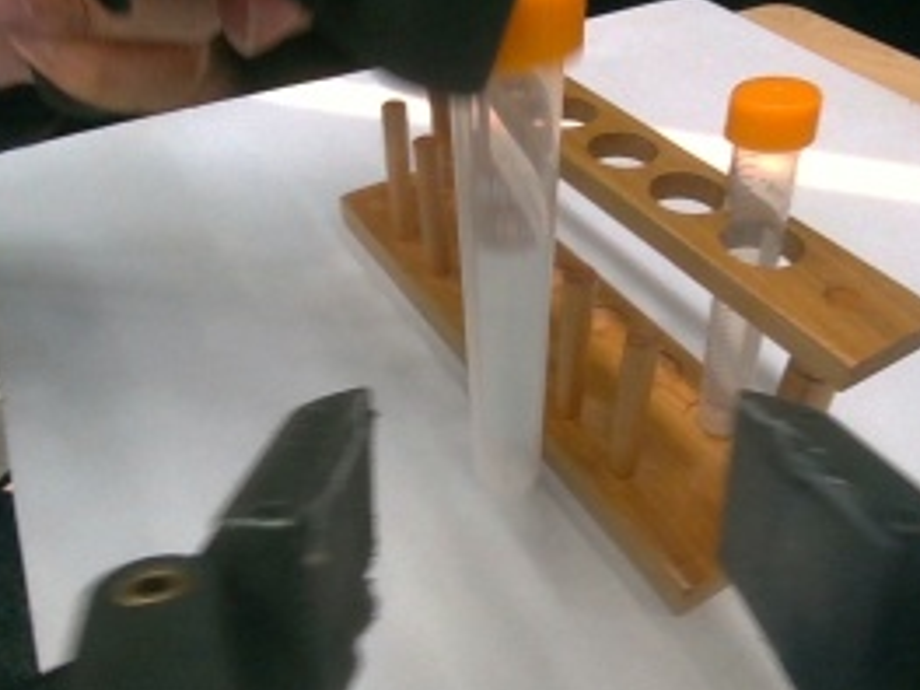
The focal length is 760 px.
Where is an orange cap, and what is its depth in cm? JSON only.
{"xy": [778, 103], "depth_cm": 17.6}
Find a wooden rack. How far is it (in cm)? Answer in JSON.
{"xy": [631, 453], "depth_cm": 23.1}
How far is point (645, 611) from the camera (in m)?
0.225
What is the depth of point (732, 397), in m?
0.237
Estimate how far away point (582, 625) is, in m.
0.222
